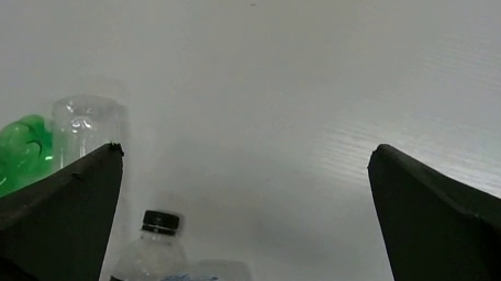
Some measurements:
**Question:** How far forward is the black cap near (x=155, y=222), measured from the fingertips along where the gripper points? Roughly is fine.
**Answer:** 3 in

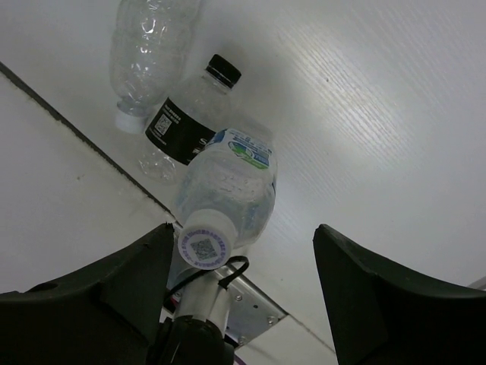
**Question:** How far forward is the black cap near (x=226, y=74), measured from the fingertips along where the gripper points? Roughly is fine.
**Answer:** 7 in

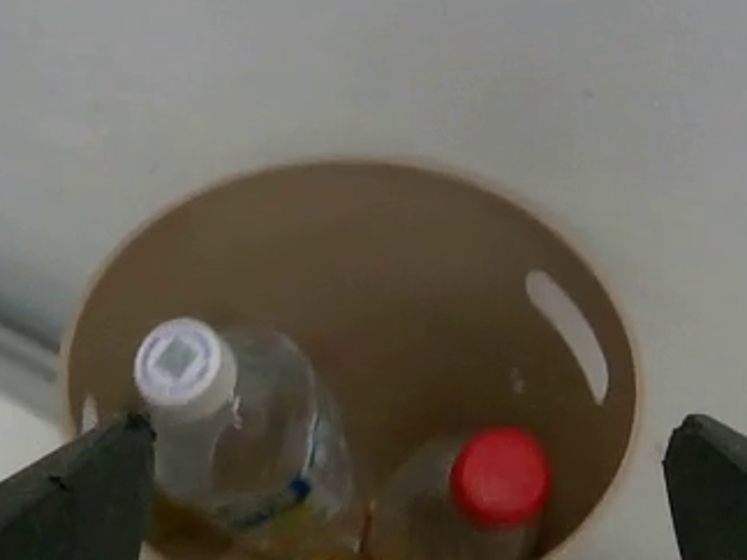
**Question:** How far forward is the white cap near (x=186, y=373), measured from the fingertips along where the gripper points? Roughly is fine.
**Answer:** 4 in

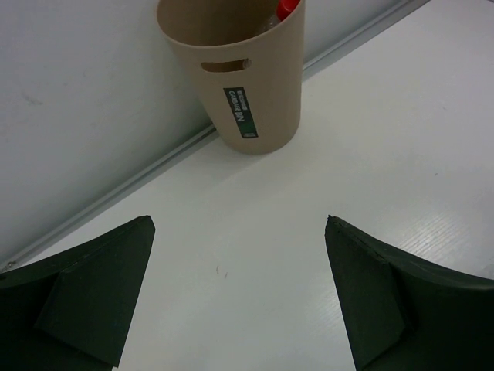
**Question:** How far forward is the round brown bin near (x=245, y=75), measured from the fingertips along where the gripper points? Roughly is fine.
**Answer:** 10 in

